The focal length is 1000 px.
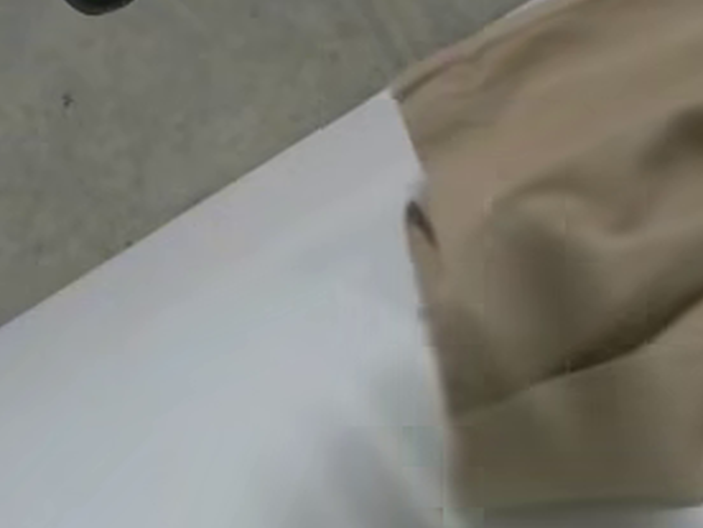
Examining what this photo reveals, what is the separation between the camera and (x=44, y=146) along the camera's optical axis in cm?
66.0

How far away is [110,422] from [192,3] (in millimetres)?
299

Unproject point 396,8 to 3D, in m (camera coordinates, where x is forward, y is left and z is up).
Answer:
(0.698, -0.032, 0.179)

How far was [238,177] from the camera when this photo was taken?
0.69 meters

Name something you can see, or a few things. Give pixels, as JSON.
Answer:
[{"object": "shorts", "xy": [688, 251]}]

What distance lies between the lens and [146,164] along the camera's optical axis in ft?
2.23

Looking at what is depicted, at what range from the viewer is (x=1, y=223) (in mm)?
666

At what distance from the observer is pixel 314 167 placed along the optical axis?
648 mm

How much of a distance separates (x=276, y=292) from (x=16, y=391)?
15.7 cm

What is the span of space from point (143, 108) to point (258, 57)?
0.08 m

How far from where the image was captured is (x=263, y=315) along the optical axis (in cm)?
51.1

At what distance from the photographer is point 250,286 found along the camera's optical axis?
0.54 m

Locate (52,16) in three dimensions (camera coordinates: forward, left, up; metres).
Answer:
(0.641, 0.183, 0.153)

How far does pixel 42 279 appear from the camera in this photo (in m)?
0.68
